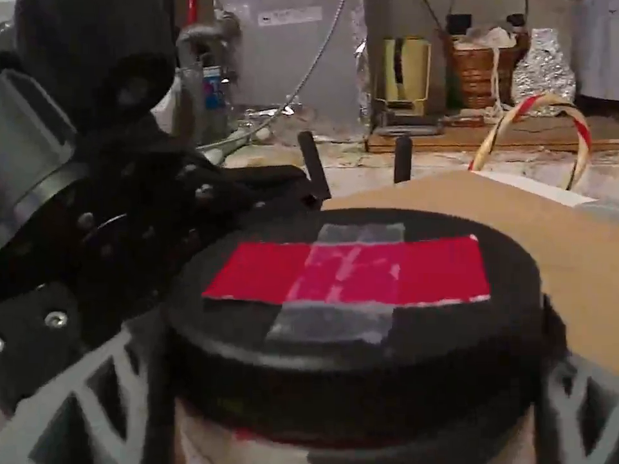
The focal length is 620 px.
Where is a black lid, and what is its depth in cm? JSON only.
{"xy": [448, 361], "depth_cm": 9.1}
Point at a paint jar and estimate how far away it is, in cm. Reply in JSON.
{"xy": [356, 352], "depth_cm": 9.2}
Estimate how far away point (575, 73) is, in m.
1.564
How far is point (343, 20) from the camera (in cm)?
142.1
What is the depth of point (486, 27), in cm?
158.9
